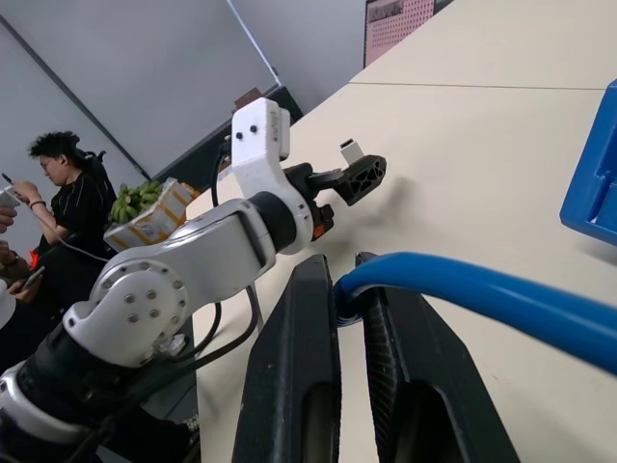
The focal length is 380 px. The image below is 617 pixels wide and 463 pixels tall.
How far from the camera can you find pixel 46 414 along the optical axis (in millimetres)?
214

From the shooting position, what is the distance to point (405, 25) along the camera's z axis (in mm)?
865

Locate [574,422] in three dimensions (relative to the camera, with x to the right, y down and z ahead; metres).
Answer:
(0.104, 0.074, 0.146)

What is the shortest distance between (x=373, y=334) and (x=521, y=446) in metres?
0.123

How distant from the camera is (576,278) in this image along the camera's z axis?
0.616ft

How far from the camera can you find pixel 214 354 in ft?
0.954

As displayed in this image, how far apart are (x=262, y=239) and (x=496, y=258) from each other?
145mm

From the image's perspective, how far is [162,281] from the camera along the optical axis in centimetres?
21.9

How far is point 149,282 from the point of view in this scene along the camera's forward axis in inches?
8.45

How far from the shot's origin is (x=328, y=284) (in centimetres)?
7.9

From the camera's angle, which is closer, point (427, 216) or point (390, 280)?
point (390, 280)

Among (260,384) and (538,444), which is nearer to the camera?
(260,384)

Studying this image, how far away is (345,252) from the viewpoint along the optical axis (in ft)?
1.013

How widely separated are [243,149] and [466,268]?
0.242 metres

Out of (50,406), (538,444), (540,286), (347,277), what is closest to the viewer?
(540,286)

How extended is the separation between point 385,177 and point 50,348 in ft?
0.941

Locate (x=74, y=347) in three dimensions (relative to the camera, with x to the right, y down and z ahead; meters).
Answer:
(-0.131, 0.066, 0.215)

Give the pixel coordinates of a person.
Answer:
(67,193)
